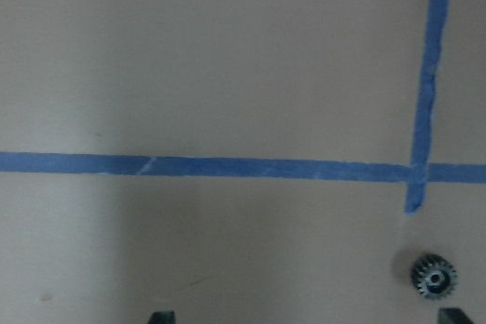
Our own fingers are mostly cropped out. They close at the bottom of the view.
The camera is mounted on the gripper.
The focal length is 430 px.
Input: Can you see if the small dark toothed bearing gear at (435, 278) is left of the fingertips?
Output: no
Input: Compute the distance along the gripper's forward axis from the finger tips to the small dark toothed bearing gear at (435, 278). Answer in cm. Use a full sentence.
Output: Depth-wise, along the approach, the small dark toothed bearing gear at (435, 278) lies in front of the fingers by 6.6 cm.
